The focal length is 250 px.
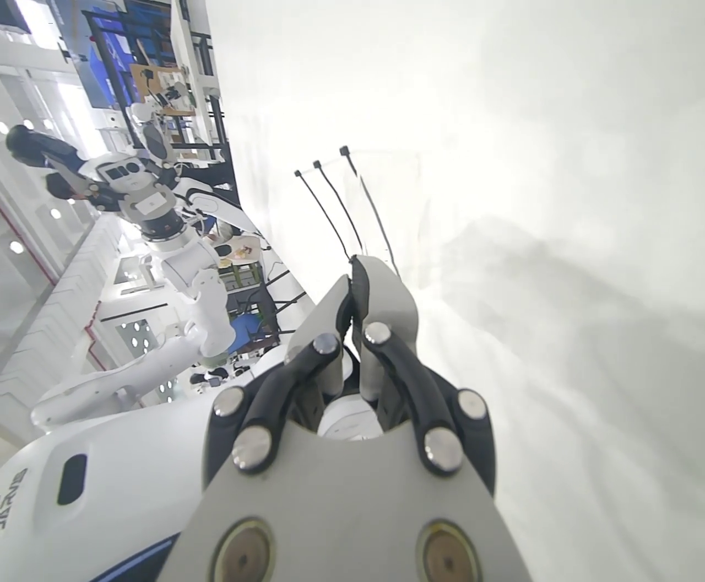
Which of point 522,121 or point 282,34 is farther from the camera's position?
point 282,34

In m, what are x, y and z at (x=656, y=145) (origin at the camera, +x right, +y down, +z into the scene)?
(0.083, -0.037, 0.071)

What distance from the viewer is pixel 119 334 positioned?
4.022 meters

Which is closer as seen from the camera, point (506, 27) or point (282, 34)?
point (506, 27)

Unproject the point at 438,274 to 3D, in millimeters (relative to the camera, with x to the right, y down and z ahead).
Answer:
(43, 1, 153)

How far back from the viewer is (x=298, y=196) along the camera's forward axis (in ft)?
1.126

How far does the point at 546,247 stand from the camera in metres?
0.100

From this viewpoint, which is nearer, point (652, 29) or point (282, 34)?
point (652, 29)

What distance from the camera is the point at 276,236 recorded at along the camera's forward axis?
0.488 metres

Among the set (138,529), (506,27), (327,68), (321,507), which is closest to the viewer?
(321,507)

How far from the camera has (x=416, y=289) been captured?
174mm

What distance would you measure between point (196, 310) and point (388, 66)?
22.87 inches

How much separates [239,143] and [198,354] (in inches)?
21.26

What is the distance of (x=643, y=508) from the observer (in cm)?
8.9

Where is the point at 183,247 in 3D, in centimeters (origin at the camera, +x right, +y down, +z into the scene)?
(-34.2, -4.8, 45.4)

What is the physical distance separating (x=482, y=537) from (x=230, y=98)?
0.674 meters

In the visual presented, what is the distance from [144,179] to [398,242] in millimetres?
426

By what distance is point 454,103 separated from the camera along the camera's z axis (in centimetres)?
12.0

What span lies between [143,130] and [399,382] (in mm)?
495

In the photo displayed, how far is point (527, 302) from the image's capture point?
11.0 cm

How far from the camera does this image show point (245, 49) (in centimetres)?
35.8

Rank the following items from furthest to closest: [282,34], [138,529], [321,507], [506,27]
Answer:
1. [138,529]
2. [282,34]
3. [506,27]
4. [321,507]

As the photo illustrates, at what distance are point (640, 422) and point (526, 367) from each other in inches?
1.48
